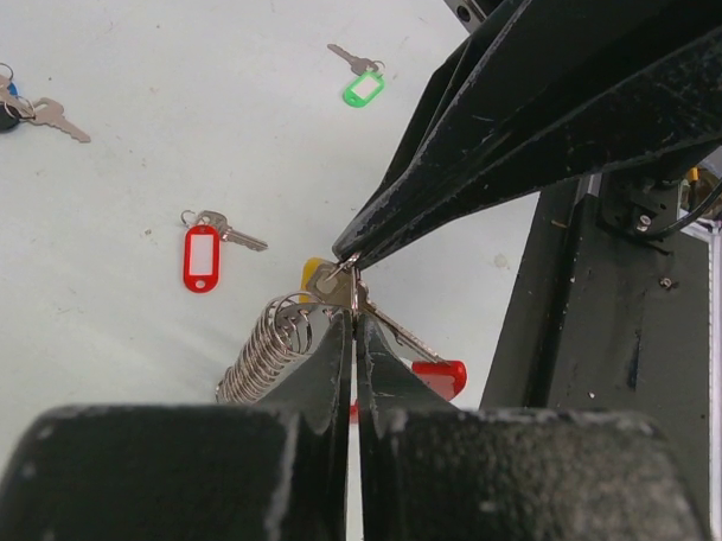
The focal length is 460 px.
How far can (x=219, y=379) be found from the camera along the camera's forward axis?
0.904 ft

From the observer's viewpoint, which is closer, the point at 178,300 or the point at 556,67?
the point at 556,67

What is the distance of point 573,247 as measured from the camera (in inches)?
15.22

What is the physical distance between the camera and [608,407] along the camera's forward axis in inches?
12.55

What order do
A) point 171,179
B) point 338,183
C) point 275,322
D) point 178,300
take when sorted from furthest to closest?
point 338,183 → point 171,179 → point 178,300 → point 275,322

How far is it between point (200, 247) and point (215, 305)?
42 millimetres

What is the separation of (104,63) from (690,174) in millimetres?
546

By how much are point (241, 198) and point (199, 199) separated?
1.14 inches

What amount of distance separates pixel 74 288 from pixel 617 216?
41.8 cm

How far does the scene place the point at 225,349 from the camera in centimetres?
28.5

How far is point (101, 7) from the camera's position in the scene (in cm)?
39.8

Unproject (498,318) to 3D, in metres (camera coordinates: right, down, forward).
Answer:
(0.100, 0.035, 0.338)

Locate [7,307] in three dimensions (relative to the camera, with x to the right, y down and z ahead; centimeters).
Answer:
(-20.7, 2.2, 26.8)

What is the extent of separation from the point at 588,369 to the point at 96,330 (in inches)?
12.89

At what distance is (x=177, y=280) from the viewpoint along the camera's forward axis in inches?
11.75

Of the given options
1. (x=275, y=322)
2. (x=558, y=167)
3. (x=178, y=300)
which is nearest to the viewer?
(x=558, y=167)

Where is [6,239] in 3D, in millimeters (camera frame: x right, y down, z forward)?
(-223, -20, 287)

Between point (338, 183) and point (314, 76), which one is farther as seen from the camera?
point (314, 76)

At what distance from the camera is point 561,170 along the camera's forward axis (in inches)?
4.50

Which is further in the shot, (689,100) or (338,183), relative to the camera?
(338,183)

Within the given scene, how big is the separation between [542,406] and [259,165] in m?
0.27

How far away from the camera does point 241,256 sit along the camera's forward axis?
316mm

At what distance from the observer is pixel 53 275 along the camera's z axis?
11.14 inches
